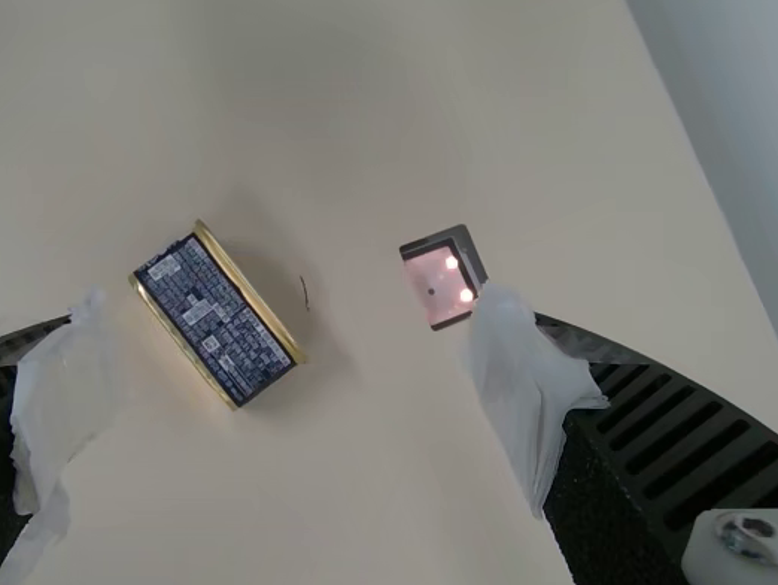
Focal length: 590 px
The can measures 5 centimeters across.
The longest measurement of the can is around 9 centimeters.
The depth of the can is 32 centimeters.
